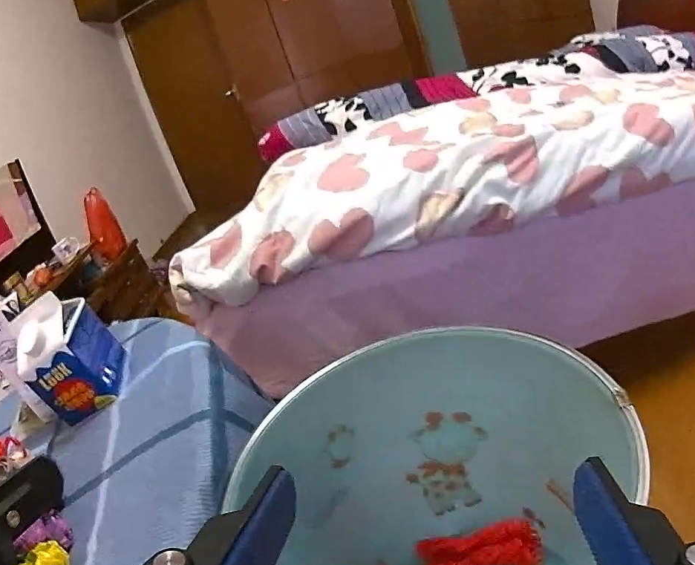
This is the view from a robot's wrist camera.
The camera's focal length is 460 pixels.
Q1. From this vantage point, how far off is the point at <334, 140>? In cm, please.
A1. 152.7 cm

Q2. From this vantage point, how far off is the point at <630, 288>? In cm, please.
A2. 76.6 cm

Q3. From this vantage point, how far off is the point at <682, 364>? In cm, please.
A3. 84.4 cm

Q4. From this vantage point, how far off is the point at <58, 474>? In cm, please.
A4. 29.3 cm

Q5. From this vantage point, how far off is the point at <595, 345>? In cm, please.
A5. 98.2 cm

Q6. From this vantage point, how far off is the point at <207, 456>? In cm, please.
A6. 25.1 cm

